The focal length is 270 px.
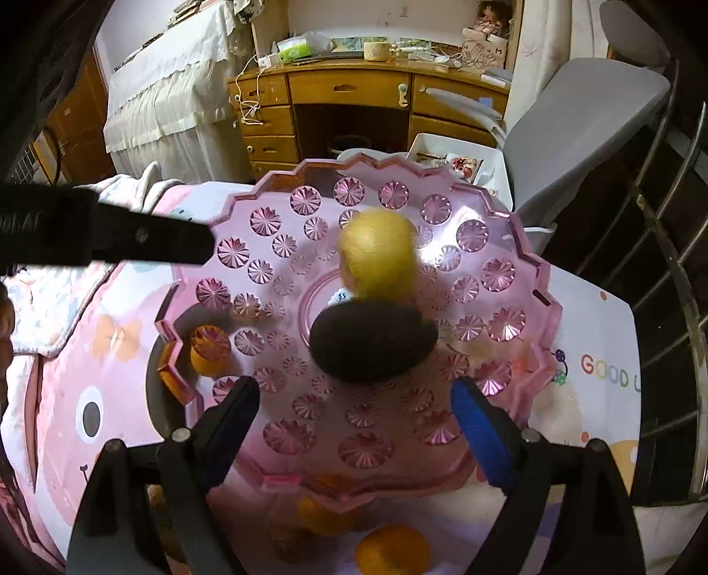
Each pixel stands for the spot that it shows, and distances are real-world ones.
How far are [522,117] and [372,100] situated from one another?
53.8 centimetres

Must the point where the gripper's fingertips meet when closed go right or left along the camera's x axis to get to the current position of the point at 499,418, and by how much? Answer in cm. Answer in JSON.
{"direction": "right", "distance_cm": 4.8}

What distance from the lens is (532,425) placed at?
16.4cm

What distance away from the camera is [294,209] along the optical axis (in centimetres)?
24.0

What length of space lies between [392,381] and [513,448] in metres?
0.12

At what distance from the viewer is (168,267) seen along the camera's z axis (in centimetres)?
26.8

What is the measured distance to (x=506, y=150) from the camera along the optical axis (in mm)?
544

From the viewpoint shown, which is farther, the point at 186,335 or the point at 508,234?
the point at 508,234

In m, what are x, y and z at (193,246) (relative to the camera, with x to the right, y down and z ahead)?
(-0.067, -0.024, 0.095)

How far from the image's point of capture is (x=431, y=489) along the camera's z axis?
0.314 feet

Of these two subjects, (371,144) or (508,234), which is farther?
(371,144)

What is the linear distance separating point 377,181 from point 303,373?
0.19m

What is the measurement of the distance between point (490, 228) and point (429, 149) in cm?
61.1

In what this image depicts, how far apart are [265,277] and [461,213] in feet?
0.59

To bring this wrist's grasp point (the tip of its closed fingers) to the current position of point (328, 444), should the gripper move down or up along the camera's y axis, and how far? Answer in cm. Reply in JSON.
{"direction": "down", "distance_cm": 3.9}

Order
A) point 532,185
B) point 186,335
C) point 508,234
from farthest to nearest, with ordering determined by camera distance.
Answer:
point 532,185, point 508,234, point 186,335

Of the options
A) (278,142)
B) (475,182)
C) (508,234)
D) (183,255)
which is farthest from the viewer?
(278,142)

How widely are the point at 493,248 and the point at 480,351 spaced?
8.7 centimetres

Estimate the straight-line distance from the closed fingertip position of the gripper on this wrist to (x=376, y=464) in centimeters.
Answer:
4.5

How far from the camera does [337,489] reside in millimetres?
99

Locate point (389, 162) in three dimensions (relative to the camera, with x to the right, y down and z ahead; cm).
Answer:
(3.3, -13.7, 23.4)

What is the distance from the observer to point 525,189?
0.37m

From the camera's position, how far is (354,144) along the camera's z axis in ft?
4.15

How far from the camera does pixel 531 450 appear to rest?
0.194 ft

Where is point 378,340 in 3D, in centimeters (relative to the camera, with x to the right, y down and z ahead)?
(1.4, 2.2, 16.5)

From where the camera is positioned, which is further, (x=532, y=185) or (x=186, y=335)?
(x=532, y=185)

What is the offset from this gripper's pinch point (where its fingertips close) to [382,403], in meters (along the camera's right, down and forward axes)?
(0.016, 0.027, 0.035)
